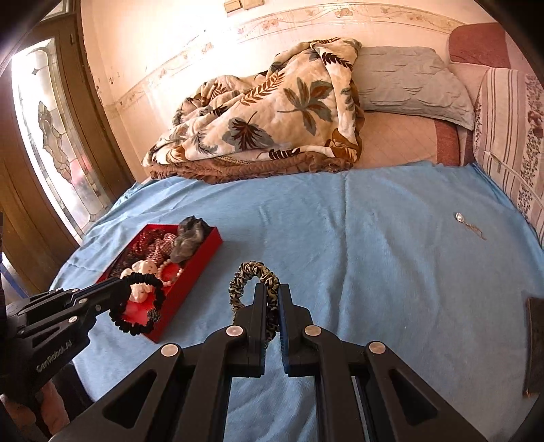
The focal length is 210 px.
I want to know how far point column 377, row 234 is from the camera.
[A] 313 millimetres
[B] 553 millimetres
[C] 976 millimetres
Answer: [A] 313 millimetres
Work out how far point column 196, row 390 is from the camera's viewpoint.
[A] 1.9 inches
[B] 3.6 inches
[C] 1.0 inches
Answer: [A] 1.9 inches
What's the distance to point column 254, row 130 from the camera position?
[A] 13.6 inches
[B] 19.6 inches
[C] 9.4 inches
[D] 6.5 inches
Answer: [B] 19.6 inches
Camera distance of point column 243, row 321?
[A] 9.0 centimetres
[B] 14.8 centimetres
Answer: [A] 9.0 centimetres
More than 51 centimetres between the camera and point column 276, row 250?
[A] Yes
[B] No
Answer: [B] No
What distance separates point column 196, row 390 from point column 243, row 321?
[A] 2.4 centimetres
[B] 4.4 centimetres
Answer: [B] 4.4 centimetres
